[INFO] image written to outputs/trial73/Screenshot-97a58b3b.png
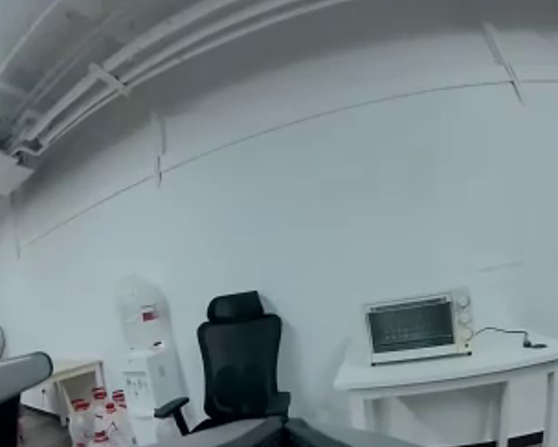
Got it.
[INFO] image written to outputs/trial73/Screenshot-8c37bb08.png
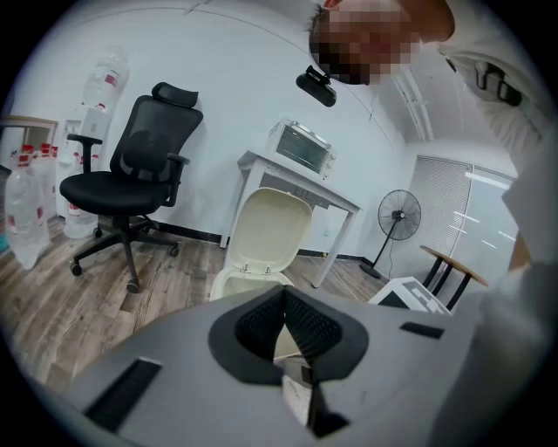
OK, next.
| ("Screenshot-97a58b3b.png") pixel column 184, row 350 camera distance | 170 cm. |
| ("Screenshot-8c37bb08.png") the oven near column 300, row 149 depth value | 68 cm. |
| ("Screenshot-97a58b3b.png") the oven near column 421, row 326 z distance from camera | 90 cm. |
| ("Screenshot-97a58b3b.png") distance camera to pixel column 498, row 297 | 117 cm. |
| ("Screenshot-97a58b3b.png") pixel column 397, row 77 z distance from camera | 161 cm. |
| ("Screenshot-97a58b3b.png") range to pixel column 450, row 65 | 151 cm. |
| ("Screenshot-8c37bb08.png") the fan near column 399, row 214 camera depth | 160 cm. |
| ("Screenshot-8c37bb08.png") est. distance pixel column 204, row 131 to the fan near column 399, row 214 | 256 cm. |
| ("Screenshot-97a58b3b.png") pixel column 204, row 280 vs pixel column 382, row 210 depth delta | 28 cm. |
